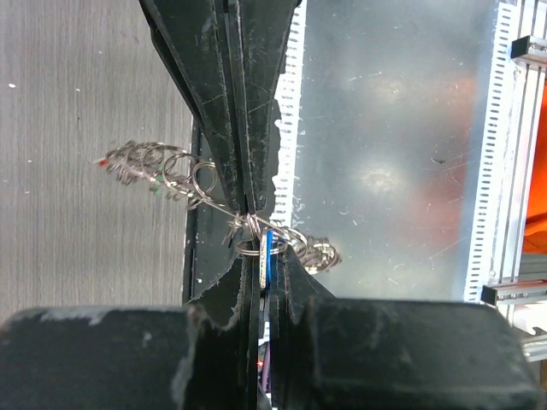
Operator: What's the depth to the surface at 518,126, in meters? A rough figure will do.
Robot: Somewhere near 0.59 meters.
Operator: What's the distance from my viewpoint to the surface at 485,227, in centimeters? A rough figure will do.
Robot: The depth is 58 centimeters.
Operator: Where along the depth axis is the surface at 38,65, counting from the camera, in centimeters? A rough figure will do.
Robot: It's about 36 centimeters away.
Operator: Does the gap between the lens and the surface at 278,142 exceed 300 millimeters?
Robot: Yes
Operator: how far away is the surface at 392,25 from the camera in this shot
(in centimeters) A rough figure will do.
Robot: Roughly 49 centimeters from the viewpoint.
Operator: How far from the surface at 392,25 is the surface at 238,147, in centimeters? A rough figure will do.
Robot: Looks like 49 centimeters.
